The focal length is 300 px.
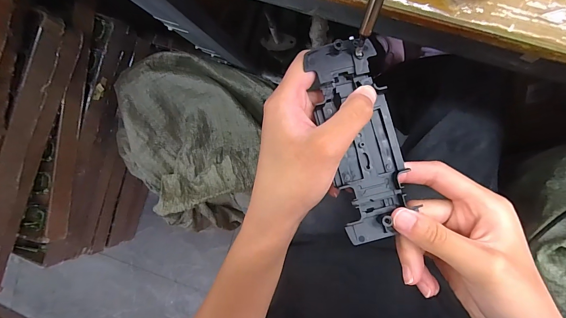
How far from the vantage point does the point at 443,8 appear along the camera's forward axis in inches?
7.32

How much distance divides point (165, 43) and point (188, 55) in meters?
0.223

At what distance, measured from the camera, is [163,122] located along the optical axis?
720 mm

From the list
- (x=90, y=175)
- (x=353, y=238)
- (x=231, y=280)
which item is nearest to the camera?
(x=353, y=238)

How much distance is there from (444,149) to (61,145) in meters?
0.777

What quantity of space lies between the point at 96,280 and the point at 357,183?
130.5 centimetres

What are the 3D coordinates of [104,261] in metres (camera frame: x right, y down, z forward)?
(-0.657, 0.377, 1.116)

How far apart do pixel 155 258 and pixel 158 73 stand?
2.542ft

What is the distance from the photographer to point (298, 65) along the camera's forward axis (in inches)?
7.68

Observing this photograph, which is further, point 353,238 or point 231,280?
point 231,280

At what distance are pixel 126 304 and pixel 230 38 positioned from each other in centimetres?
106.1

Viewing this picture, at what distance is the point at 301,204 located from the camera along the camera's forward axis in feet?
0.600

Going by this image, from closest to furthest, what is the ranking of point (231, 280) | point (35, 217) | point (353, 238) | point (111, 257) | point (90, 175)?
point (353, 238)
point (231, 280)
point (35, 217)
point (90, 175)
point (111, 257)

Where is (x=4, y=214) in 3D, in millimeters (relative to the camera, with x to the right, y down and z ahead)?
(-577, 114, 625)

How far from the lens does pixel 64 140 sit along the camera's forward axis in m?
0.690

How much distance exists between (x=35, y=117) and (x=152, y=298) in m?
0.836

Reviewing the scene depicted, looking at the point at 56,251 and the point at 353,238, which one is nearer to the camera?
the point at 353,238

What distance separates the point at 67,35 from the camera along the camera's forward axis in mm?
623

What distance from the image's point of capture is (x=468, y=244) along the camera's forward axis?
17.0 centimetres

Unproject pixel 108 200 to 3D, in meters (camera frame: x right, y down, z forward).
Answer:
(-0.526, 0.125, 0.912)

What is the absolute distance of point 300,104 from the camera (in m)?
0.188

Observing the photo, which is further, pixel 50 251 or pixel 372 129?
pixel 50 251

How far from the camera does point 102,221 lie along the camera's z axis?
0.914 metres
